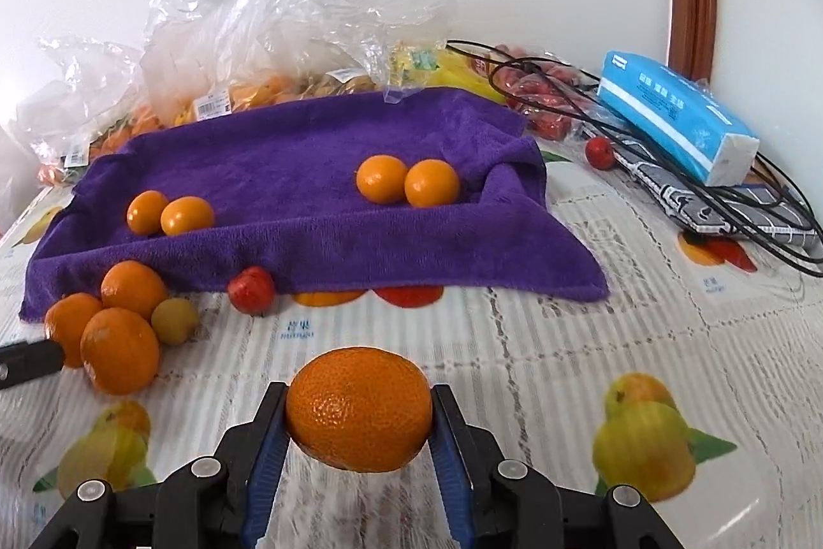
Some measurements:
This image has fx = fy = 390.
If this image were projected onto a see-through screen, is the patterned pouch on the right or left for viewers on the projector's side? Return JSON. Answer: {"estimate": "right"}
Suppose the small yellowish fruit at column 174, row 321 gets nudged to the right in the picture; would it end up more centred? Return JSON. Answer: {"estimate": "yes"}
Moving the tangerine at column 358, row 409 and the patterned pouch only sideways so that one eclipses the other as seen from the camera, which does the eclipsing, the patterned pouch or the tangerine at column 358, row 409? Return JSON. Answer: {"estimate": "the tangerine"}
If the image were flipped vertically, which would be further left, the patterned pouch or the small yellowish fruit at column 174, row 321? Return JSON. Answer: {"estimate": "the small yellowish fruit"}
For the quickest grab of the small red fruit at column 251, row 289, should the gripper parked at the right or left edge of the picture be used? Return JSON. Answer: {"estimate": "left"}
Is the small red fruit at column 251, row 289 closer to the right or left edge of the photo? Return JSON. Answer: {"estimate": "left"}
